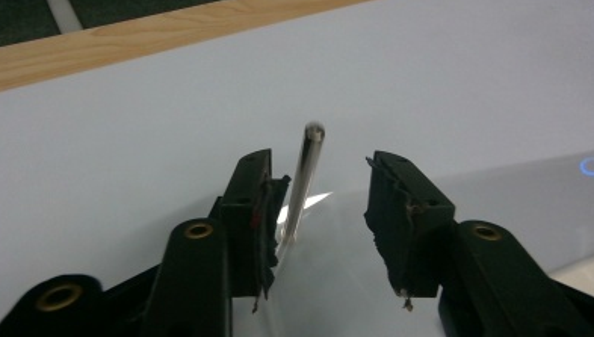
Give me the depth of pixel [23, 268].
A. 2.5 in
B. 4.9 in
B

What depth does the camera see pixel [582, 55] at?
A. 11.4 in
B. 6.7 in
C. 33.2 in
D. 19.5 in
A

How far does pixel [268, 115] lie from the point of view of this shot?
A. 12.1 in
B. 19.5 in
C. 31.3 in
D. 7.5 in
D

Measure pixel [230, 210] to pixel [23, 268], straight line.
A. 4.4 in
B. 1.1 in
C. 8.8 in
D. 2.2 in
A

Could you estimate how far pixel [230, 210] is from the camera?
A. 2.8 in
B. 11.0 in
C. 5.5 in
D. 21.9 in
A

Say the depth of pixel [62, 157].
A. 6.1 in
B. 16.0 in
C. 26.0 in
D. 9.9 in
A

